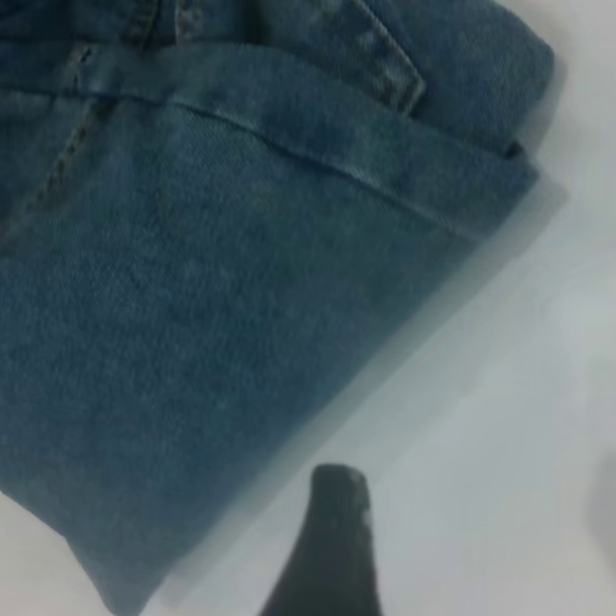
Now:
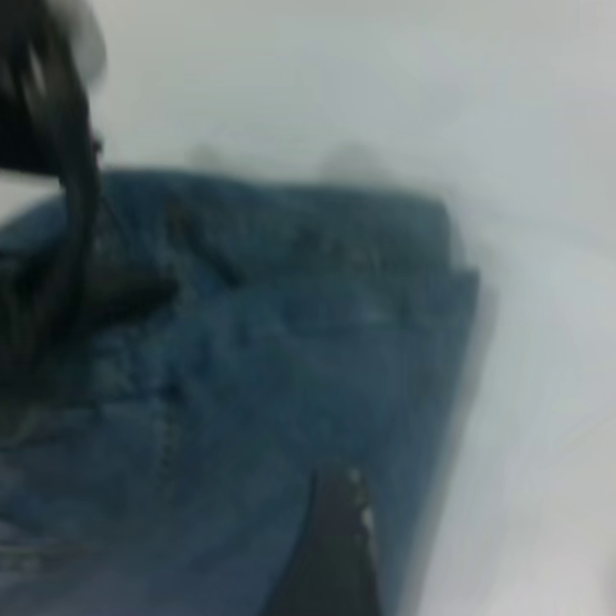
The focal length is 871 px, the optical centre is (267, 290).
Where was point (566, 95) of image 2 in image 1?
out of view
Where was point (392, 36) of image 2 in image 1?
out of view
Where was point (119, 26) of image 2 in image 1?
out of view
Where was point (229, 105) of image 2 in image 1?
out of view
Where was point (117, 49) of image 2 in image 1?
out of view
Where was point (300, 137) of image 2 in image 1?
out of view
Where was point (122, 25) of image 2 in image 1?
out of view
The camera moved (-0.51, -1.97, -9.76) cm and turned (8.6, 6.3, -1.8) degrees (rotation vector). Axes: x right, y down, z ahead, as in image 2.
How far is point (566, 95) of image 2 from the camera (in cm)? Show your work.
Match in image 1: out of view, so can't triangulate
Depth ≈ 36.3 cm
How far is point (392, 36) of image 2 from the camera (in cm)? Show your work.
Match in image 1: out of view, so can't triangulate
Depth ≈ 41.0 cm
